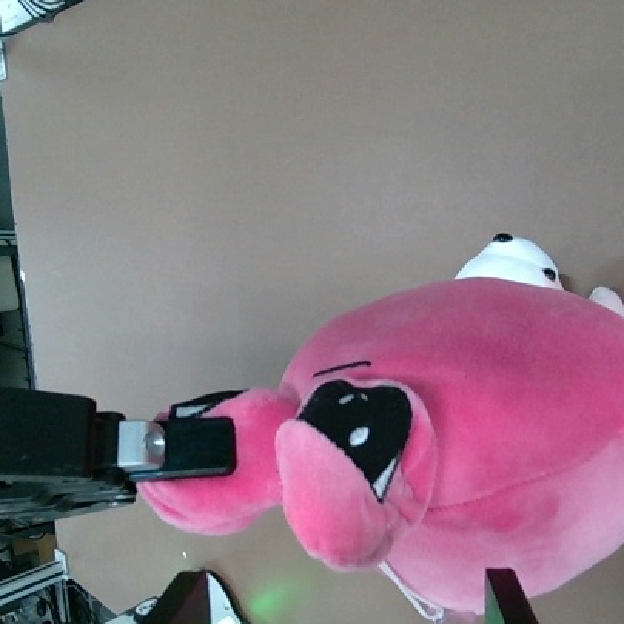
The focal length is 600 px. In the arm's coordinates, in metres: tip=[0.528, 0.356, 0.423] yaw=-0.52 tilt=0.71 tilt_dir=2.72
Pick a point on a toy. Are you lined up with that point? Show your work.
Toy: at (506, 447)
Going straight down, the gripper lands at: (455, 522)
Error right in the image ≈ 0.010 m
Error up in the image ≈ 0.025 m
Image right, in the arm's axes = (cos(yaw), sin(yaw)) = (cos(-0.52), sin(-0.52)) = (0.868, -0.497)
Image up, in the arm's axes = (-sin(yaw), cos(yaw)) = (0.497, 0.868)
Move = error right × image right + error up × image up = 0.010 × (0.868, -0.497) + 0.025 × (0.497, 0.868) = (0.021, 0.017) m
New position = tip + move = (0.528, 0.356) + (0.021, 0.017) = (0.549, 0.373) m
Length of the move = √(0.021² + 0.017²) = 0.027 m
Lined up (within 0.02 m)? 0.027 ≥ 0.02, so no
